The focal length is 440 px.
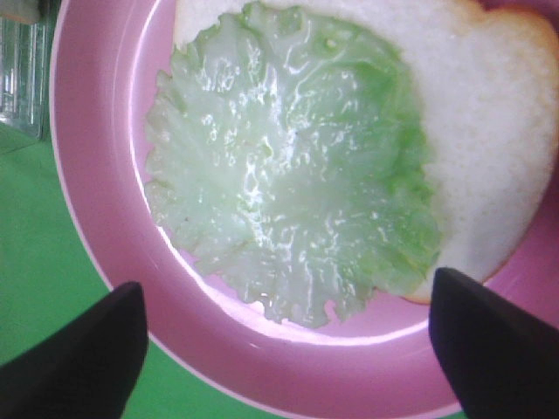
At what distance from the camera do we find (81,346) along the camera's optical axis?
3.39 inches

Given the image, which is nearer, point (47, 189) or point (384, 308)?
point (384, 308)

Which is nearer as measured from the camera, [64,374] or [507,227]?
[64,374]

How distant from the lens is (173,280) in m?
0.209

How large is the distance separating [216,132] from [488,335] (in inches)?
4.31

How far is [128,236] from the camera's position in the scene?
208mm

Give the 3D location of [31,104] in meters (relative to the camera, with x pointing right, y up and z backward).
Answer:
(-0.131, 0.047, -0.233)

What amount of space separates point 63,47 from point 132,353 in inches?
5.10

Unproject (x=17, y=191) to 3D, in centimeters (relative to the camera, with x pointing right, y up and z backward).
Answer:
(-15.5, 0.1, -26.1)

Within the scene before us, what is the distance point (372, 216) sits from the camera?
14.6cm

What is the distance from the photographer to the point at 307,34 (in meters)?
0.139

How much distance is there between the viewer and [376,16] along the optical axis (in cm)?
12.9

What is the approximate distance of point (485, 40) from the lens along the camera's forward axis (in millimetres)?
119

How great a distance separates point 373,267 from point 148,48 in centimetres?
12.9

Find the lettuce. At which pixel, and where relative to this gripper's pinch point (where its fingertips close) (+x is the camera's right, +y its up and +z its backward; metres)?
(288, 175), offset (0.003, 0.038, -0.033)

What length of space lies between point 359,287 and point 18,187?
0.696 feet

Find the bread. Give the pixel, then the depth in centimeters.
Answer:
[472,130], 12.8 centimeters

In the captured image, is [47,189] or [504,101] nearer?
[504,101]

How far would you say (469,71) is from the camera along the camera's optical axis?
12.3 cm
